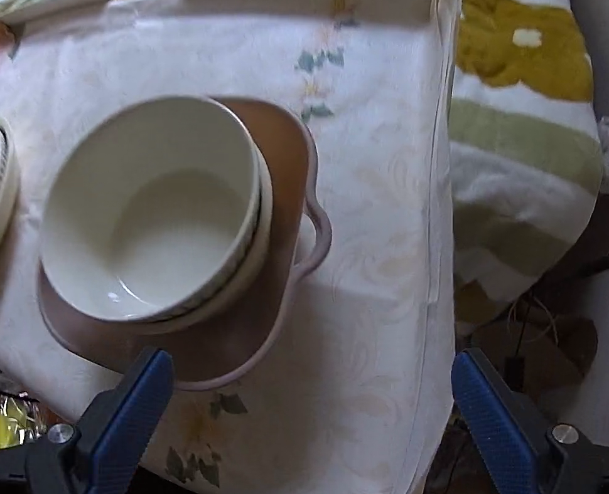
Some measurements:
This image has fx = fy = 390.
Question: For this image, determine the depth of the surface at (x=400, y=491). Report lengths in m.
Answer: It's 0.153 meters away.

Question: Depth of the surface at (x=319, y=452) from the viewer? Report lengths in m.
Answer: 0.181 meters from the camera.

Question: Camera distance of the surface at (x=469, y=158)? Report lengths in m.
Answer: Depth: 0.422 meters.

Question: Of the two, the surface at (x=248, y=335) and the surface at (x=165, y=121), which one is farther back?
Answer: The more distant is the surface at (x=165, y=121).

Question: am i right that the surface at (x=554, y=320) is further from camera than the surface at (x=259, y=415)
Answer: yes

Question: Q: distance between the surface at (x=259, y=415) and the surface at (x=165, y=121)? Report lengths in m.
Answer: Estimated: 0.158 meters.

Question: Next, the distance between the surface at (x=469, y=158) and the surface at (x=400, y=491). Report lengths in m.
Answer: approx 0.380 meters

